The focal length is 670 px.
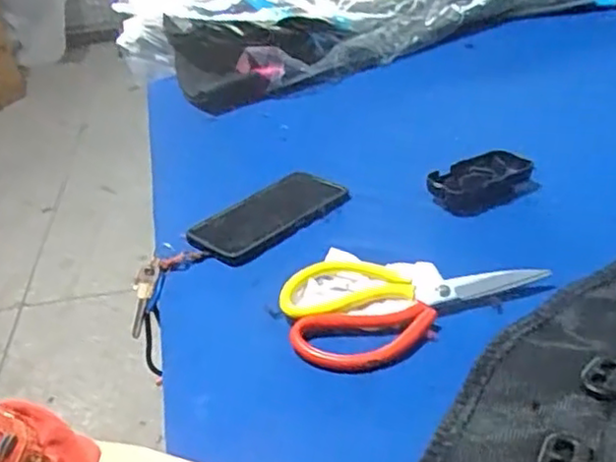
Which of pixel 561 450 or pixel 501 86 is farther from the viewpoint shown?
pixel 501 86

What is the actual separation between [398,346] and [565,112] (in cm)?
70.0

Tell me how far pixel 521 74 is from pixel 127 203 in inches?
59.76

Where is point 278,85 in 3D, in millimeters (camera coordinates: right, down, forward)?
(-43, -215, 973)

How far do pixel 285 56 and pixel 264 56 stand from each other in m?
0.03

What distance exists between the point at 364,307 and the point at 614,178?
0.62 m

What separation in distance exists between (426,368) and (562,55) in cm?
78.3

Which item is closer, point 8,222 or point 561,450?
point 561,450

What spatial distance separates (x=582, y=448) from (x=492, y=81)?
30.68 inches

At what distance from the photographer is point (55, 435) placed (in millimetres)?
337

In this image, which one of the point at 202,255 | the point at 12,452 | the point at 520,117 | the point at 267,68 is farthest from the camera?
the point at 520,117

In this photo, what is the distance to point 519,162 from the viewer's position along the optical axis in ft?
2.30

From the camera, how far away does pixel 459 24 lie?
3.805 ft

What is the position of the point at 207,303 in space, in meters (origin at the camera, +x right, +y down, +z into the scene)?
(-0.087, 0.062, 0.569)

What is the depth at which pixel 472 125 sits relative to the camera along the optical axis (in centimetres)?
107.5

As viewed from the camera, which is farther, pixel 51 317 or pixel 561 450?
pixel 51 317

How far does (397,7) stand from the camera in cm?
114.5

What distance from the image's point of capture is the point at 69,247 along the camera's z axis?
2112 mm

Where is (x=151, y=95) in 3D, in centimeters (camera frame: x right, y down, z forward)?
(-25.7, -22.1, 107.0)

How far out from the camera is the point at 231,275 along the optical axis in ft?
1.96

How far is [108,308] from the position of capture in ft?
5.82

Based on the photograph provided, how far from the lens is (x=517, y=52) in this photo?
3.652 feet

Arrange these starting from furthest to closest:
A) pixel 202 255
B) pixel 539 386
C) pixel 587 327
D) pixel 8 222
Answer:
pixel 8 222, pixel 202 255, pixel 587 327, pixel 539 386
